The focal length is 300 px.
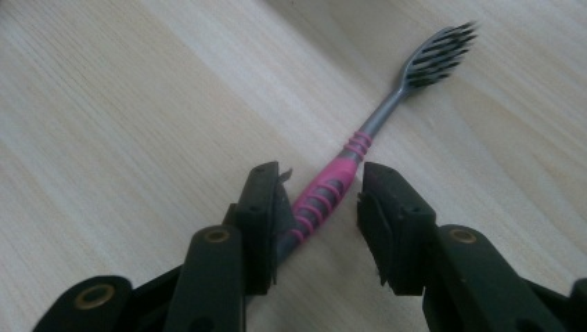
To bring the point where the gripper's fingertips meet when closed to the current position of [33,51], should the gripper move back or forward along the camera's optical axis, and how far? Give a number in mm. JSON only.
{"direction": "forward", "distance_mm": 21}

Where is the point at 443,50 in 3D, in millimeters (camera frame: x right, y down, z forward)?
(61, -47, 122)

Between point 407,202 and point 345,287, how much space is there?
56 mm

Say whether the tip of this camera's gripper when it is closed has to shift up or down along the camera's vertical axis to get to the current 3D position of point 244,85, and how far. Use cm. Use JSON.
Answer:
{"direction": "up", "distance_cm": 4.0}

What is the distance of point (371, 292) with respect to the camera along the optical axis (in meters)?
0.113

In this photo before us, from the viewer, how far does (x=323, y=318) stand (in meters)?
0.112

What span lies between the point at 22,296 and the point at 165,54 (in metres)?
0.114

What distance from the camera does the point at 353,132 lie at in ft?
0.397

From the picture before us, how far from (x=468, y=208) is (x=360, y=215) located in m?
0.051

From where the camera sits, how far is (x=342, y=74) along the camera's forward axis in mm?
124

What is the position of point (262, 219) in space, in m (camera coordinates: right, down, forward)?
(-0.007, 0.012, 0.070)

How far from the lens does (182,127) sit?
4.93 inches

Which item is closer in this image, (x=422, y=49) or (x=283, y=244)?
(x=283, y=244)

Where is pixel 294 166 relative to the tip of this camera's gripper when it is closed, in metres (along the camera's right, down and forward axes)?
(-0.008, -0.006, 0.008)

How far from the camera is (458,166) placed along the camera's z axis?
0.117 m

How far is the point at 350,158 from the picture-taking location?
0.362 ft

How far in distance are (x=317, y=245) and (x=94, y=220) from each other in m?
0.091

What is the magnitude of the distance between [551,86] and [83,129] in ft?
0.633

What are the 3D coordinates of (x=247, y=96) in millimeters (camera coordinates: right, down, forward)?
(-19, -29, 125)

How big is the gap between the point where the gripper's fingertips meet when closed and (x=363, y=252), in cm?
3.2

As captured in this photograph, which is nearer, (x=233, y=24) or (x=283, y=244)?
(x=283, y=244)

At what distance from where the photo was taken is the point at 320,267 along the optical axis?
0.115m

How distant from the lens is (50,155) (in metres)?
0.127

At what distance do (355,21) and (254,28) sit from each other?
0.043 m

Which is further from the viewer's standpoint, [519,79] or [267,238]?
[519,79]
